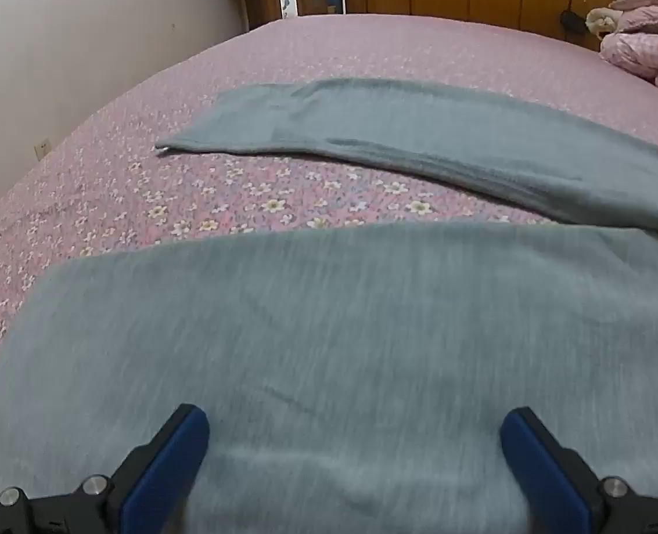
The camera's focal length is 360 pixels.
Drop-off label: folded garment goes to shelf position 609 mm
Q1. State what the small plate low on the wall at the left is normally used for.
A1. Plugging in electrical devices

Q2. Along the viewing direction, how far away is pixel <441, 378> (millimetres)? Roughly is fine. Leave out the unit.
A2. 124

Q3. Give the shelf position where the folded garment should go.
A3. 609 mm

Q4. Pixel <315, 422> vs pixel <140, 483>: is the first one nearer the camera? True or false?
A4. false

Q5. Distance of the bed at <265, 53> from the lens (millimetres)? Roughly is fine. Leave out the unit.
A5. 620

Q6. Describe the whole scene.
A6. A grey-green piece of clothing lies on a bed covered with a pink floral sheet, with one long, narrow part stretched out across it. Two black gripper fingers with blue pads reach in from the bottom corners. A pale wall with an outlet is on the left, and brown wooden panels and some pink bundled fabric are at the back.

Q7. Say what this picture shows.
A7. A grey-green garment is spread out on a pink floral bedspread, with two blue-padded gripper fingers at the bottom edge of the view.

